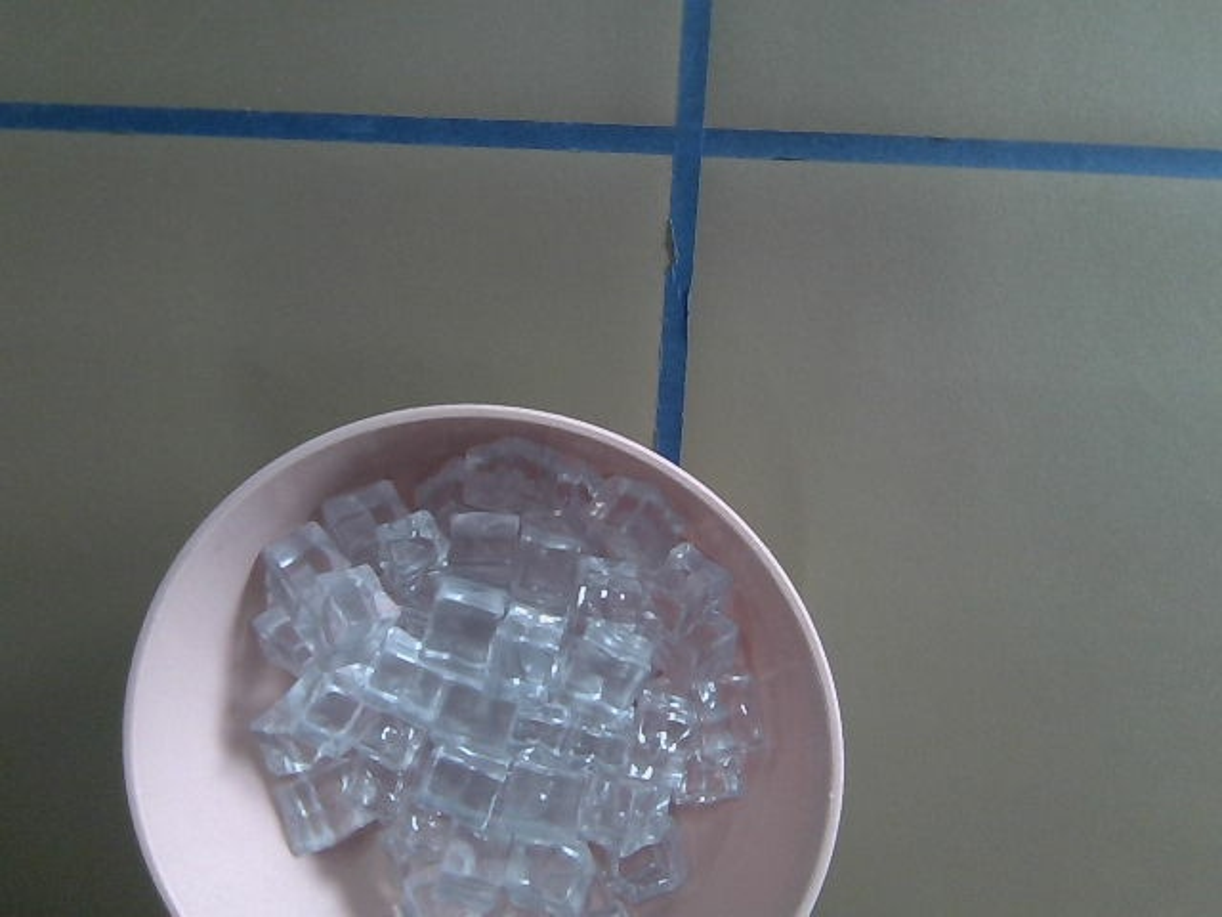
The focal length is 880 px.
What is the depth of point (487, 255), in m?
0.330
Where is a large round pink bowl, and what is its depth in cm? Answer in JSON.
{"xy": [218, 858], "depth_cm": 27.4}
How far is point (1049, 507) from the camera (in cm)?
32.7
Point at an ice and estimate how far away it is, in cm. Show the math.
Position in the image: (354, 514)
Edge pixels: (335, 540), (402, 503)
Size in pixels = sqrt((402 - 335)**2 + (540 - 503)**2) = 77 px
Real size ~ 2.4 cm
Distance from the camera = focal length * real size / size in pixels = 880 * 2.4 / 77 = 27.4 cm
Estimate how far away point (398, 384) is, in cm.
33.6
